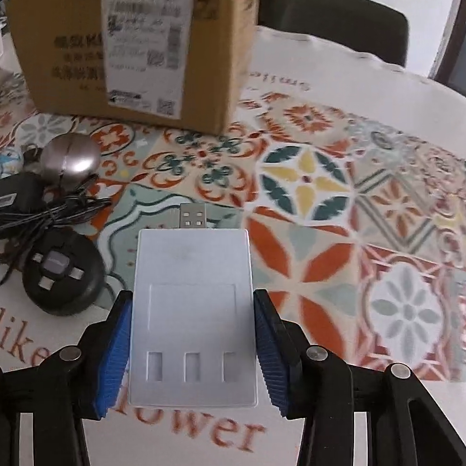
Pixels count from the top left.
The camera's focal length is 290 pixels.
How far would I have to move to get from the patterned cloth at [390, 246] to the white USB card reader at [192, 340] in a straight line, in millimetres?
183

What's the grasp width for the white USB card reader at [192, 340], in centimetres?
4.6

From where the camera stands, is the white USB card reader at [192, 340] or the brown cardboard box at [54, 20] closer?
white USB card reader

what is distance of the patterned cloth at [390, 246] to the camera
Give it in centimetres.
19.4

